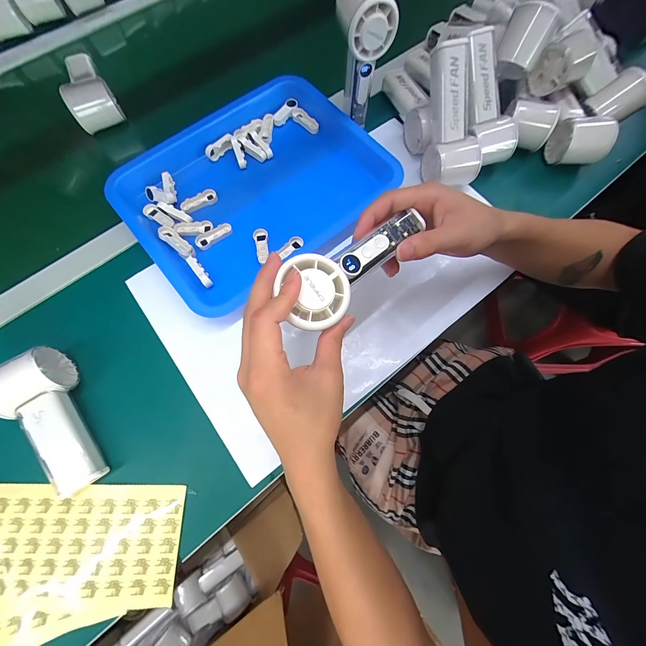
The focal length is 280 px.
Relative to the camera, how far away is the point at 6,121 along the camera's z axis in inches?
22.73

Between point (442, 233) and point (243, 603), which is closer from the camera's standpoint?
point (442, 233)

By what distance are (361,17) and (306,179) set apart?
19.2cm

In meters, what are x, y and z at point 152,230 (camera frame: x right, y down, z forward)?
(-0.225, -0.122, 0.370)

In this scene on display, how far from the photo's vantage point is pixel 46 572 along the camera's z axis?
271 mm

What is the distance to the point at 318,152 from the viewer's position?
0.434 m

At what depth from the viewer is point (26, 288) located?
14.41 inches

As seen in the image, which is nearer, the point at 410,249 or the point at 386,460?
the point at 410,249

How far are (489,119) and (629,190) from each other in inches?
19.33

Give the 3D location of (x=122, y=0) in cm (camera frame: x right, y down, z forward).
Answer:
(-39.4, -63.3, 55.0)

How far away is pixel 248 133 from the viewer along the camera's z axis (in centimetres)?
41.5

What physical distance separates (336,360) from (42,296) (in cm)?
41.1

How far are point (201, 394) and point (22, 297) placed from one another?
0.275 meters

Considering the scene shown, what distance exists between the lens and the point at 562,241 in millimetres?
300

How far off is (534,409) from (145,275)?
1.795 ft

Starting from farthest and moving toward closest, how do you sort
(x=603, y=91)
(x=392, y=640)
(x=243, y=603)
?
(x=243, y=603) > (x=603, y=91) > (x=392, y=640)

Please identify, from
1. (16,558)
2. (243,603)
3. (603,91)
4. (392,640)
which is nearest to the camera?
(392,640)

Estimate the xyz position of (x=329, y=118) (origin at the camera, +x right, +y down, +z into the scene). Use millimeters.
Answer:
(9, -305, 420)

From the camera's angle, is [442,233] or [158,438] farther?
[158,438]

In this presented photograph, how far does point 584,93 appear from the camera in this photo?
459 millimetres

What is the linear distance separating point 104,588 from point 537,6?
795mm

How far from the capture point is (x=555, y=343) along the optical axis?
763 mm

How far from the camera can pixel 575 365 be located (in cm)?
93.0
